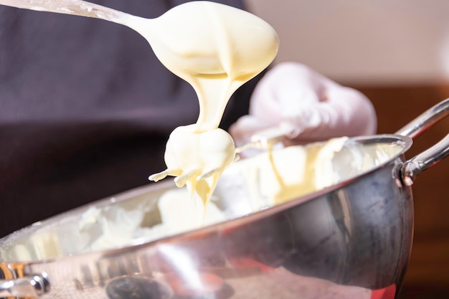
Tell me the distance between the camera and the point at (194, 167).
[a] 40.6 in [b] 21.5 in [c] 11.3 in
b
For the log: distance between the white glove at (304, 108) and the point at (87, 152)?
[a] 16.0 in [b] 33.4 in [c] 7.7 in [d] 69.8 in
c
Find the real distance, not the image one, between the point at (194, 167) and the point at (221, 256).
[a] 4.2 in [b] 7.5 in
a
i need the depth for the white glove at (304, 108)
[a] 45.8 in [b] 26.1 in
b
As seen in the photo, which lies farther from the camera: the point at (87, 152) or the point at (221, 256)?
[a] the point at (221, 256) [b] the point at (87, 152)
b
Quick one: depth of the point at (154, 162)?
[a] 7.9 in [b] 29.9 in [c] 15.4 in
b
